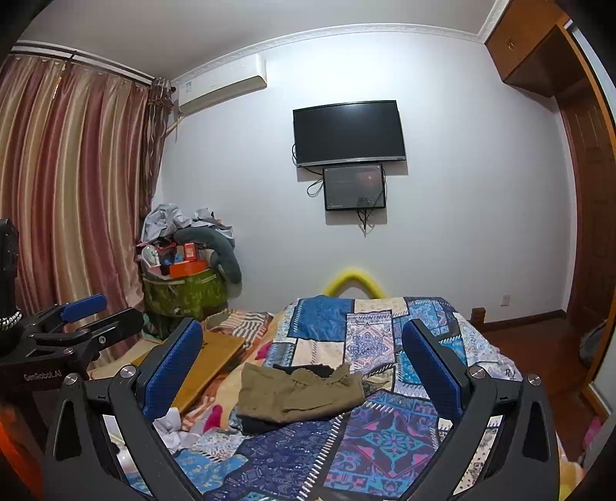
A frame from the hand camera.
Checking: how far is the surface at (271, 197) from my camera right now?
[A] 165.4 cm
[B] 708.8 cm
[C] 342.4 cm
A
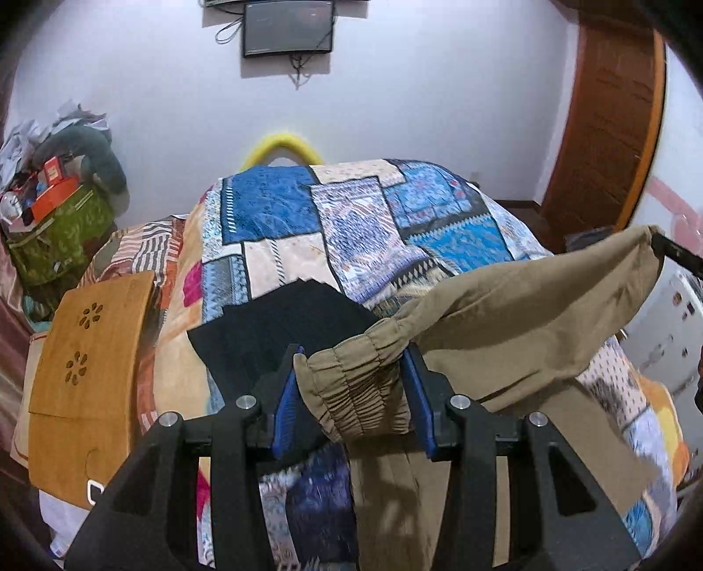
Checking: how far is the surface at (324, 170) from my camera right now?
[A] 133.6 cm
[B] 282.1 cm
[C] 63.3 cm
C
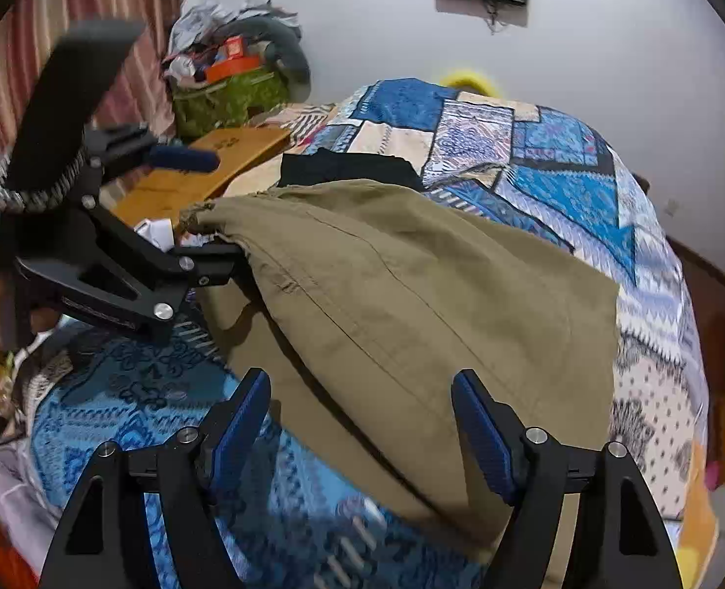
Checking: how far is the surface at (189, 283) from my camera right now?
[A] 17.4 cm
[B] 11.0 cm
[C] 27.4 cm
B
